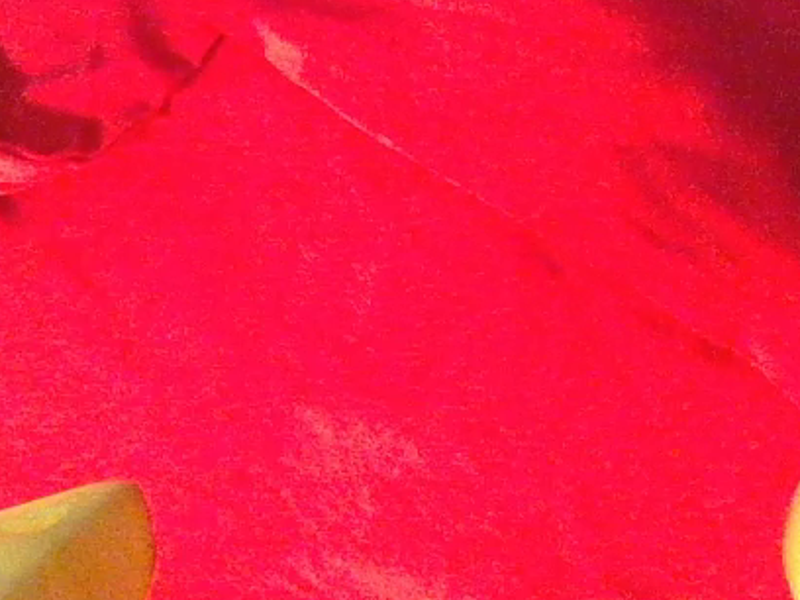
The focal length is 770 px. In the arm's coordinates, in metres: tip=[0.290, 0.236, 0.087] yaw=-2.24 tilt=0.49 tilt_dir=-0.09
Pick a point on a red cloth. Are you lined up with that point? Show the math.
Red cloth: pixel (551, 165)
Going straight down, the gripper lands at: (563, 382)
Error right in the image ~ 0.000 m
Error up in the image ~ 0.046 m
Image right, in the arm's axes = (cos(yaw), sin(yaw)) = (cos(-2.24), sin(-2.24)) = (-0.620, -0.784)
Image up, in the arm's axes = (-sin(yaw), cos(yaw)) = (0.784, -0.620)
Move = error right * image right + error up * image up = 0.000 * (-0.620, -0.784) + 0.046 * (0.784, -0.620) = (0.036, -0.029) m
New position = tip + move = (0.290, 0.236) + (0.036, -0.029) = (0.326, 0.207) m
Length of the move = sqrt(0.036**2 + (-0.029)**2) = 0.046 m
Lined up (within 0.02 m)? 0.046 >= 0.02, so no
